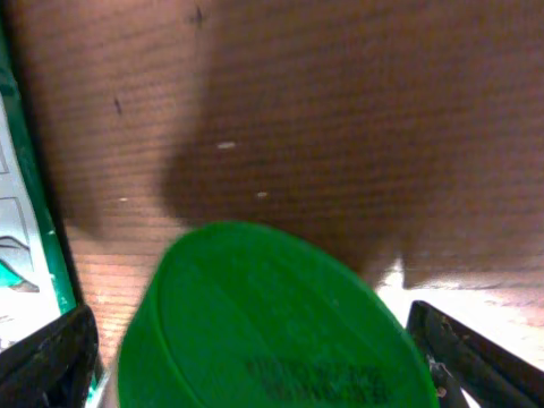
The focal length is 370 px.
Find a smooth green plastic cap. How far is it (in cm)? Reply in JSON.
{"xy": [262, 330], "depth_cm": 7.7}
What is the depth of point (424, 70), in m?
0.087
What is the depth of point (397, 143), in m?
0.094
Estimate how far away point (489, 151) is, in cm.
8.7
